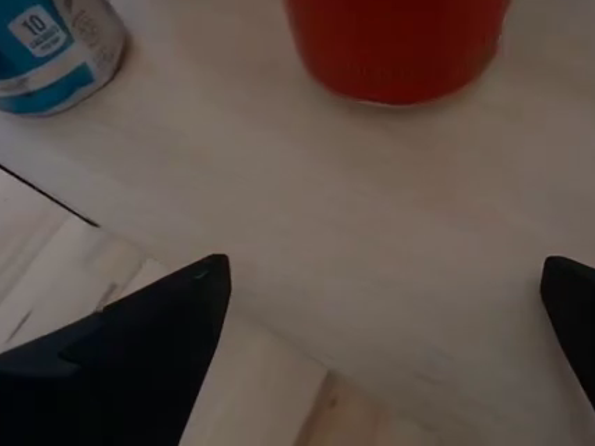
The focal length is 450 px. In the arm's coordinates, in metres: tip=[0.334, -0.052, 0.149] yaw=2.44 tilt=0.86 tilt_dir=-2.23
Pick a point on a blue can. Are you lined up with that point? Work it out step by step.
Blue can: pixel (21, 24)
Going straight down, the gripper lands at: (390, 284)
Gap right in the image: about -0.099 m
Gap up in the image: about 0.067 m
Image right, in the arm's axes = (cos(yaw), sin(yaw)) = (cos(2.44), sin(2.44)) = (-0.764, 0.645)
Image up, in the arm's axes = (-sin(yaw), cos(yaw)) = (-0.645, -0.764)
Move = gap right * image right + gap up * image up = -0.099 * (-0.764, 0.645) + 0.067 * (-0.645, -0.764) = (0.032, -0.115) m
Goal = tip + move = (0.334, -0.052) + (0.032, -0.115) = (0.366, -0.167) m
Length of the move = sqrt(0.032^2 + (-0.115)^2) = 0.119 m
Lined up (within 0.02 m)? 0.119 >= 0.02, so no
